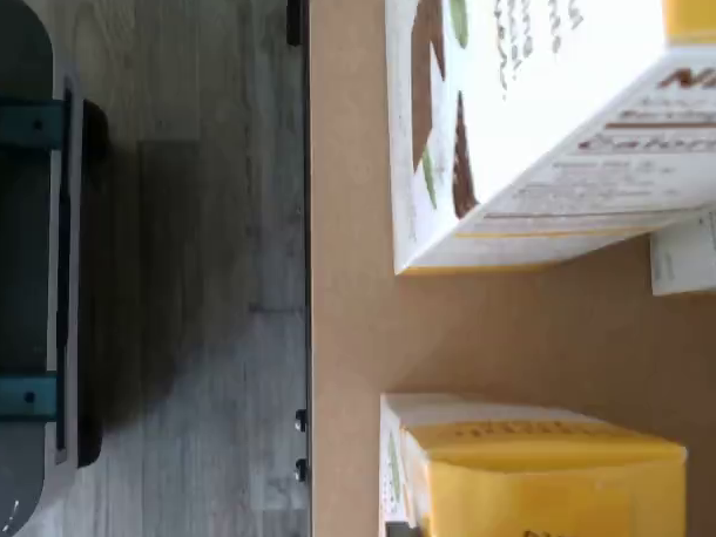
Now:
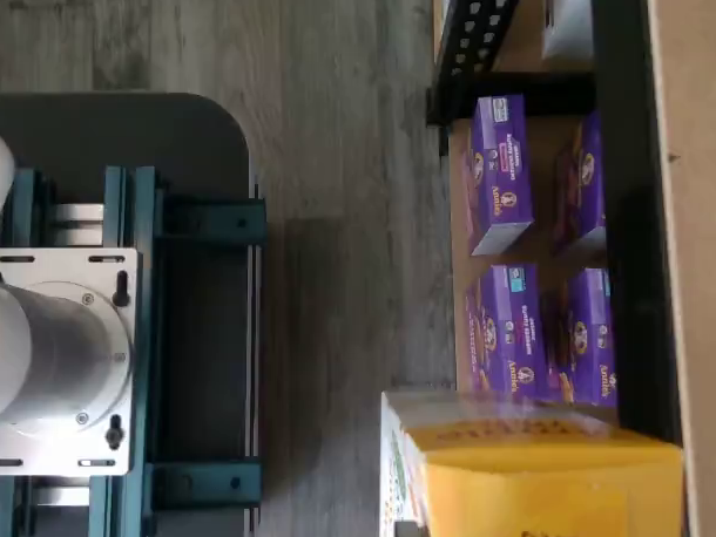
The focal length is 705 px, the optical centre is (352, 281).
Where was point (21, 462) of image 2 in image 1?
out of view
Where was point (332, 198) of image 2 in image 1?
[188, 119]
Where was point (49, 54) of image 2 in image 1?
out of view
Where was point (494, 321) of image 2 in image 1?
hidden
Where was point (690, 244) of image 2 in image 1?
[328, 84]
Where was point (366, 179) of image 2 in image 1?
[225, 101]
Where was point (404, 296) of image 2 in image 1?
[263, 222]
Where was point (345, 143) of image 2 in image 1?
[203, 61]
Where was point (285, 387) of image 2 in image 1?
[137, 315]
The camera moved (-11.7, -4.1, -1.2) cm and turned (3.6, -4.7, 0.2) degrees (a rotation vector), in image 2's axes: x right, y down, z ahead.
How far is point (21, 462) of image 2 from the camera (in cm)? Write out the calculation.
Match in image 1: out of view, so can't triangulate
Estimated depth ≈ 58.0 cm
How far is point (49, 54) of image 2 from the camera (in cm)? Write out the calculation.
Match in image 1: out of view, so can't triangulate
Estimated depth ≈ 107.4 cm
